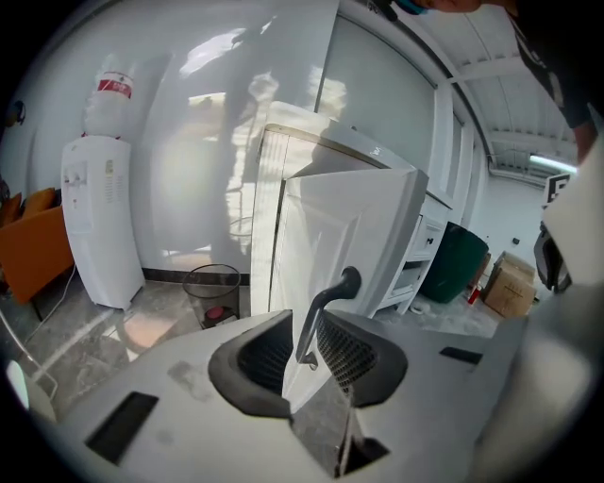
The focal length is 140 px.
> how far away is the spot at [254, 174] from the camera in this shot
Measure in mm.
681 millimeters.
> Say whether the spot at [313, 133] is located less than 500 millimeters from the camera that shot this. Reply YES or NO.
YES.
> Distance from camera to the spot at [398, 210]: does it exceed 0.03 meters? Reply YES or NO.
YES.
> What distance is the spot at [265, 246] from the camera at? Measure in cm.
33.9 centimeters.
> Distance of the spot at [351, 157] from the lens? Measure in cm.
32.6 centimeters.
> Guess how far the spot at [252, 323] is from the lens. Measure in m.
0.074 meters.
